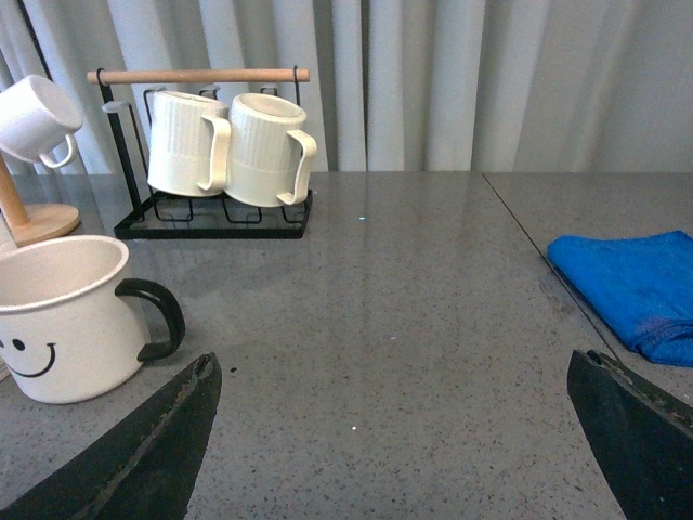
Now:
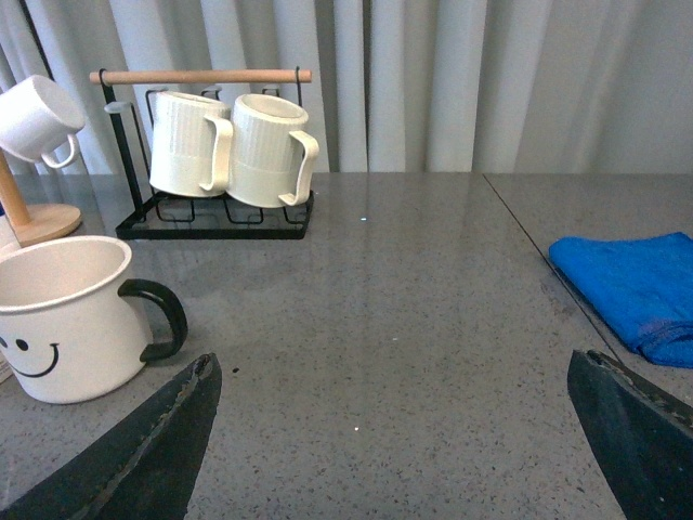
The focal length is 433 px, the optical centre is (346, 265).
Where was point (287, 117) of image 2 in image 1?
[285, 116]
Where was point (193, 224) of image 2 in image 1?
[191, 224]
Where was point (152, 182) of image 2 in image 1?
[150, 182]
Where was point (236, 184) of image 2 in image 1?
[234, 184]
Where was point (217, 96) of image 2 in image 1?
[215, 96]
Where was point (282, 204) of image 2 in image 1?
[280, 203]
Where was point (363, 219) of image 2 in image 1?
[361, 218]
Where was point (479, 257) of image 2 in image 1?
[477, 256]
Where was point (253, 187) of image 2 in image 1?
[252, 187]
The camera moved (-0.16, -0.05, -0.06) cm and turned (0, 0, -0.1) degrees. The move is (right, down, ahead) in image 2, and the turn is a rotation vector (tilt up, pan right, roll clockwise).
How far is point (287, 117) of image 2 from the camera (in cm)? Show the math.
Match in image 1: (285, 116)
Lens distortion: small
With the camera's turn undone = (285, 116) rotated by (0, 0, 0.1) degrees = (285, 116)
Parallax in x = 285 − 287 = -2 px, too small to triangulate
Estimated depth ≈ 42.6 cm
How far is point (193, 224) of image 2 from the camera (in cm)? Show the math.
Match in image 1: (191, 224)
Lens distortion: small
With the camera's turn undone = (191, 224) rotated by (0, 0, 0.1) degrees = (191, 224)
Parallax in x = 191 − 193 = -2 px, too small to triangulate
Estimated depth ≈ 54.1 cm
